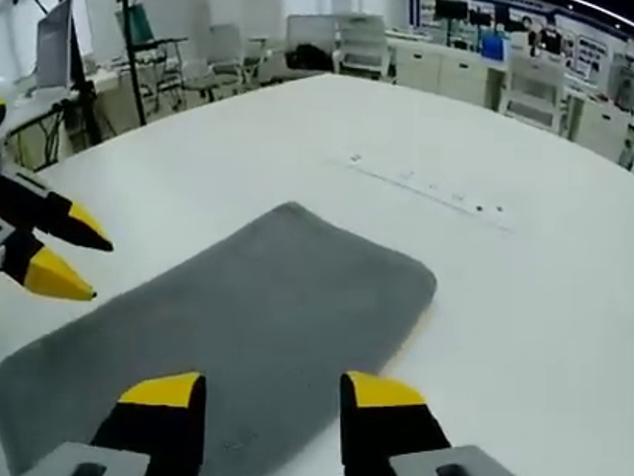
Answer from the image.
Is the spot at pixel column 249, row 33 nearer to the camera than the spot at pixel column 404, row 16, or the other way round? The spot at pixel column 249, row 33.
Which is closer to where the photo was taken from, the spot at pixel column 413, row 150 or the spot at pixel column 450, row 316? The spot at pixel column 450, row 316.
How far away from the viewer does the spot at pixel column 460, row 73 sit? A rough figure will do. 212 cm.
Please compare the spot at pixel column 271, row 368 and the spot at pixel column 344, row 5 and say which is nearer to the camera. The spot at pixel column 271, row 368.
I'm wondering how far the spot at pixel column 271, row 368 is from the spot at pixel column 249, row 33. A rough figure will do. 445 cm.
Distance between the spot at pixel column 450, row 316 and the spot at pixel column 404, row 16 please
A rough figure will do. 742 cm.
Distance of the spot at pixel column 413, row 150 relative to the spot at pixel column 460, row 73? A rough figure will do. 216 cm.
